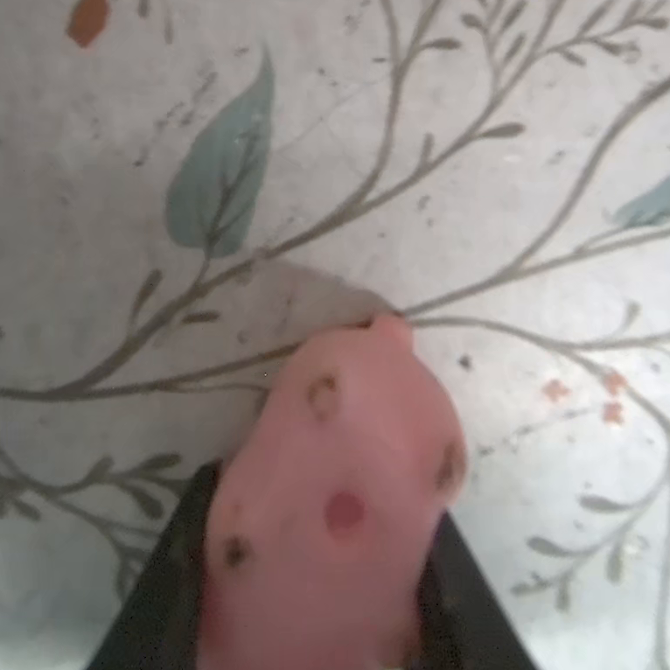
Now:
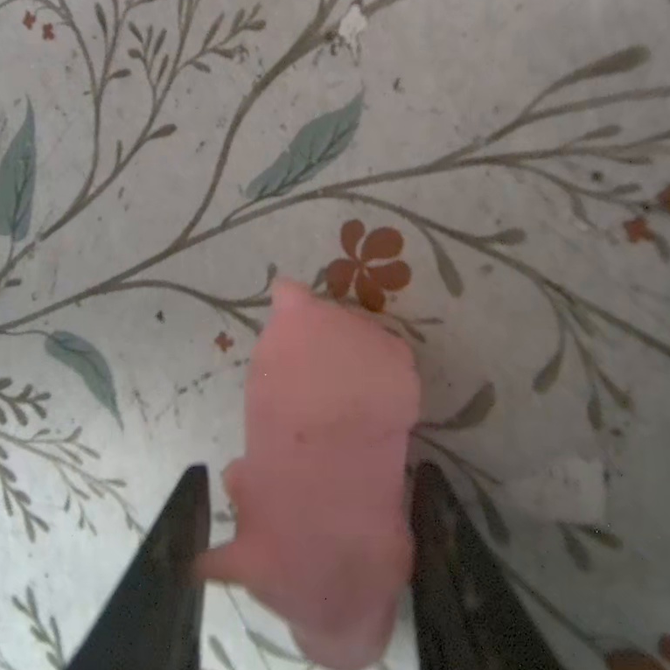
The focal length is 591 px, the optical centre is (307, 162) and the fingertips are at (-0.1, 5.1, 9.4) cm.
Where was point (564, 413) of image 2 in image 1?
out of view
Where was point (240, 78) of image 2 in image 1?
[624, 81]
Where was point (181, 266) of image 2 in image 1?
[507, 301]
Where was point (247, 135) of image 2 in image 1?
[624, 150]
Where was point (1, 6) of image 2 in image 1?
out of view
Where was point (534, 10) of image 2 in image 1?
out of view
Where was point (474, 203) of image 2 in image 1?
out of view
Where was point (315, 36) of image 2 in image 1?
out of view
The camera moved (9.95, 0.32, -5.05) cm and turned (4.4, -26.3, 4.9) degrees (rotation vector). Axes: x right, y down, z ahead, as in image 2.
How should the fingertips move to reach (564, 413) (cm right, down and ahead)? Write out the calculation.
Match in image 1: out of view, so can't triangulate
Estimated depth ≈ 9.1 cm
Right of the camera ≈ 4.0 cm
Down from the camera ≈ 3.6 cm
From the fingertips = (right, down, depth) - fingertips = (4.0, 3.6, 9.1) - (-0.1, 5.1, 9.4) = (4.1, -1.5, -0.3) cm
Between the fingers? maybe
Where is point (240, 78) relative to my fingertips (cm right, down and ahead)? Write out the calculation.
Match in image 1: (624, 81)
Lens distortion: small
Without the rotation = (624, 81) rotated by (-4.4, 26.3, -4.9) degrees = (1113, 43)
Disparity in x = 1113 - 240 = 873 px
Pixels from centre = 1113 - 307 = 806 px
Depth = (focal length * move right - pixels from centre * move ahead) / disparity = (591 * 9.95 - 806 * (-5.05)) / 873 = (5880.45 - (-4070.3)) / 873 = 9950.75 / 873 = 11.4 cm
Right of the camera = (x - centre x) * depth / focal length = (240 - 307) * 11.4 / 591 = -1.3 cm
Down from the camera = (y - centre y) * depth / focal length = (78 - 162) * 11.4 / 591 = -1.6 cm
From the fingertips = (right, down, depth) - fingertips = (-1.3, -1.6, 11.4) - (-0.1, 5.1, 9.4) = (-1.2, -6.7, 2.0) cm
Between the fingers? no
